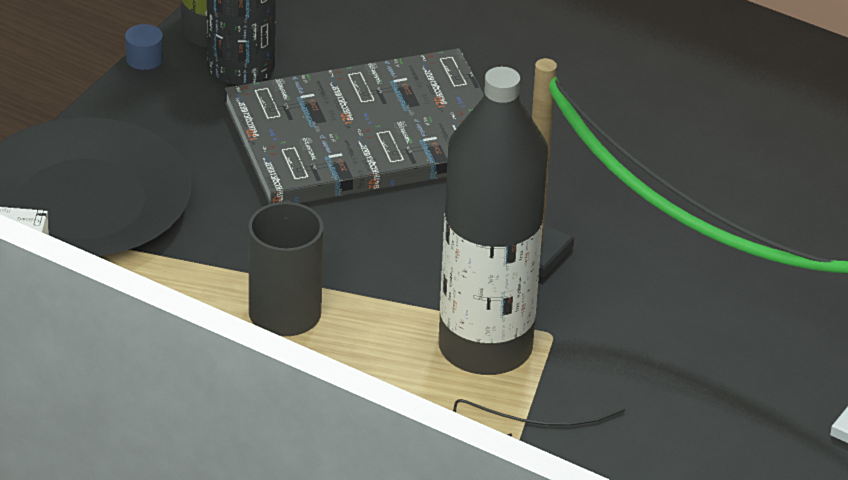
How far from the camera would you say the bottle near [492, 232] is, in feet? Roughly is fine. Write numbers in words.
Answer: Ten feet.
Camera-to-cap near [144, 46] range, in feet? Roughly is fine. Write numbers in words.
Answer: Eleven feet.
Report the point-to-point distance between the plate near [95, 181] and the mug near [285, 268]. Report lengths in feet. Roughly is fine. Write numbers in words.
Answer: One foot.
From the camera, how far is the plate near [95, 181], in feet? Roughly is fine. Write numbers in words.
Answer: Eleven feet.
the depth at the mug near [285, 268], in feet? Roughly is fine. Write numbers in words.
Answer: Ten feet.
Depth to point [489, 200], please. Report lengths in feet. Roughly is fine. Write numbers in words.
Answer: Ten feet.
Camera-to-point [637, 207] range, in feet? Roughly is fine. Write numbers in words.
Answer: Eleven feet.
Need depth of point [274, 53] from the camera. Report lengths in feet. Roughly is fine. Write numbers in words.
Answer: Eleven feet.
